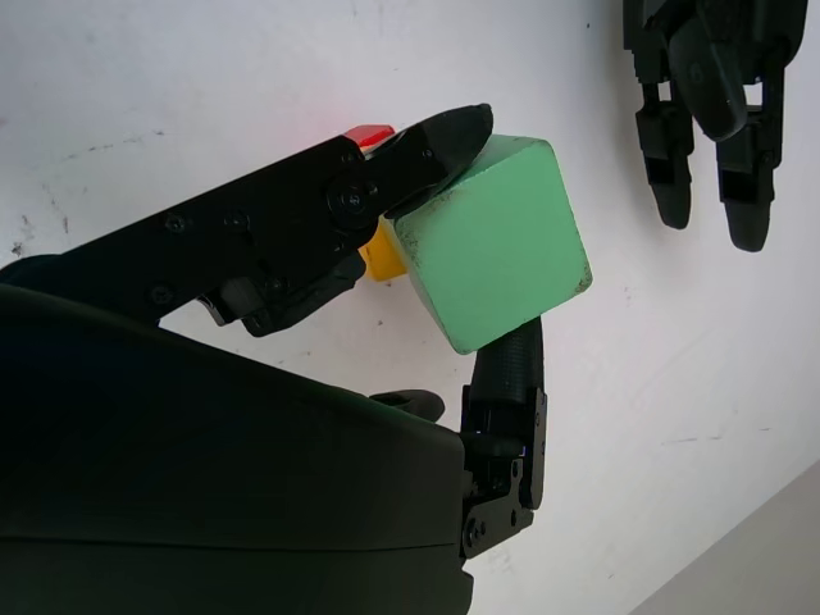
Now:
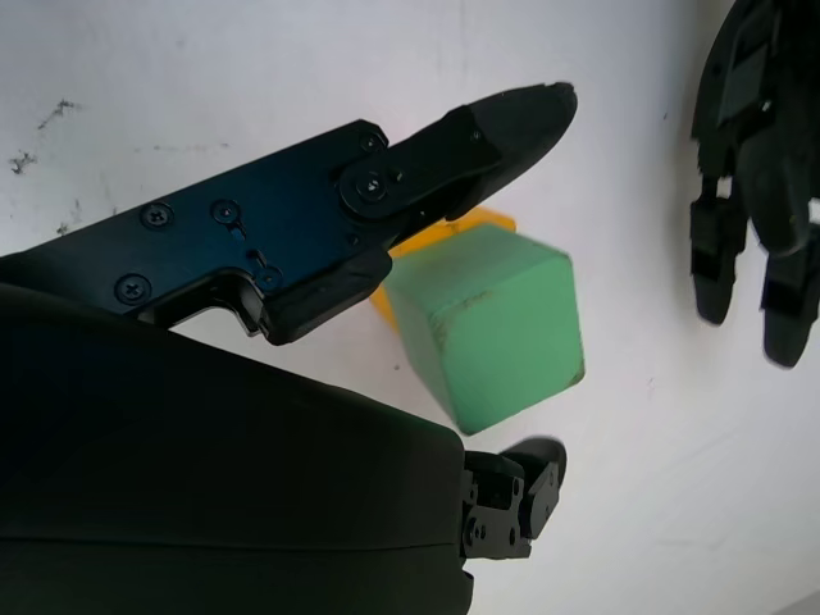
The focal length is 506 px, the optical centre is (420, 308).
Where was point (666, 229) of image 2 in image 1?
[616, 143]
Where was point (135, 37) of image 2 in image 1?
[40, 34]
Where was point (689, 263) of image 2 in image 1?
[645, 173]
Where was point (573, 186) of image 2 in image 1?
[516, 115]
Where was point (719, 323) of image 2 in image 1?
[684, 226]
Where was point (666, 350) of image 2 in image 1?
[638, 262]
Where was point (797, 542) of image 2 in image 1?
[792, 425]
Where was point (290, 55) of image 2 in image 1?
[206, 28]
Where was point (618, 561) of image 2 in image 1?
[629, 475]
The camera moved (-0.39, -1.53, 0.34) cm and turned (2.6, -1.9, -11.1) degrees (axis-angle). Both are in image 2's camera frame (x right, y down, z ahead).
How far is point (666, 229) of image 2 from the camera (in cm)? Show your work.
In image 1: (616, 143)
Lens distortion: small
Without the rotation = (616, 143) rotated by (-2.6, 1.9, 11.1) degrees = (659, 208)
Parallax in y = 208 - 229 = -21 px
Pixels from centre = 208 - 308 = -100 px
Depth = (focal length * move down - pixels from centre * move ahead) / parallax = (506 * (-1.53) - (-100) * 0.34) / (-21) = (-774.18 - (-34)) / (-21) = -740.18 / (-21) = 35.2 cm
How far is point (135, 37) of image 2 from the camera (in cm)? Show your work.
In image 1: (40, 34)
Lens distortion: small
Without the rotation = (40, 34) rotated by (-2.6, 1.9, 11.1) degrees = (129, 6)
Parallax in y = 6 - 37 = -31 px
Pixels from centre = 6 - 308 = -302 px
Depth = (focal length * move down - pixels from centre * move ahead) / parallax = (506 * (-1.53) - (-302) * 0.34) / (-31) = (-774.18 - (-102.68)) / (-31) = -671.5 / (-31) = 21.7 cm
